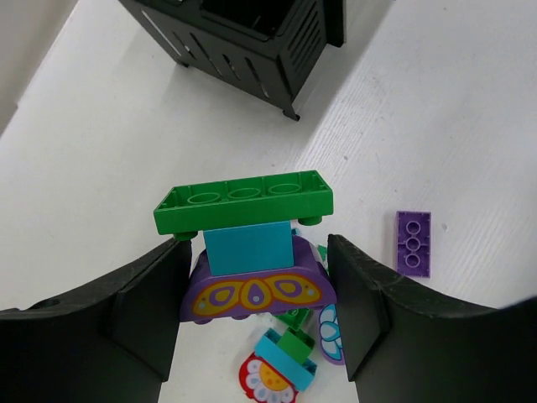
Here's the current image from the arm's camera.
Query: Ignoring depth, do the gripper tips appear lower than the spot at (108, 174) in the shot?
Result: Yes.
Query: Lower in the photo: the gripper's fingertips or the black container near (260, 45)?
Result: The gripper's fingertips.
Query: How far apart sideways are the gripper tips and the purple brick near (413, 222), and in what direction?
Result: Right: 14.8 cm.
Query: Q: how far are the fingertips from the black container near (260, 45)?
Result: 18.3 cm.
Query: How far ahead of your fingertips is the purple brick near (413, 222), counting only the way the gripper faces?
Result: 11.0 cm.
